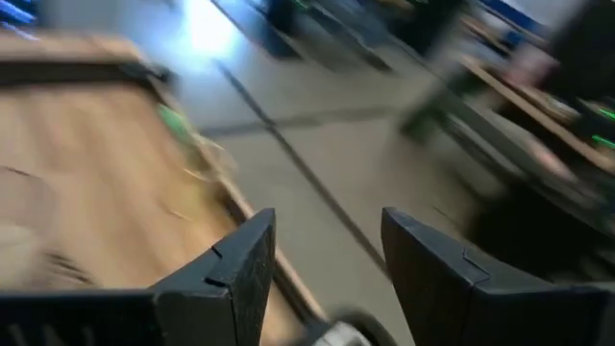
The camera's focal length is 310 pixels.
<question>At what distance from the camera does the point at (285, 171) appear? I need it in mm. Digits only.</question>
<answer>1962</answer>
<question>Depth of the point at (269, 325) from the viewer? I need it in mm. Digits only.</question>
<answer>426</answer>
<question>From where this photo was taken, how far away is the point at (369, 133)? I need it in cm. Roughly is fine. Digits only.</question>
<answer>271</answer>
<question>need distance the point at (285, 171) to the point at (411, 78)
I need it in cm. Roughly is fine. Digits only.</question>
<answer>281</answer>
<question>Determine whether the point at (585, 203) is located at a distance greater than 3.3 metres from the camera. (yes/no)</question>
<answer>No</answer>
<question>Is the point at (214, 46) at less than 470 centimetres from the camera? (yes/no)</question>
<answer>Yes</answer>
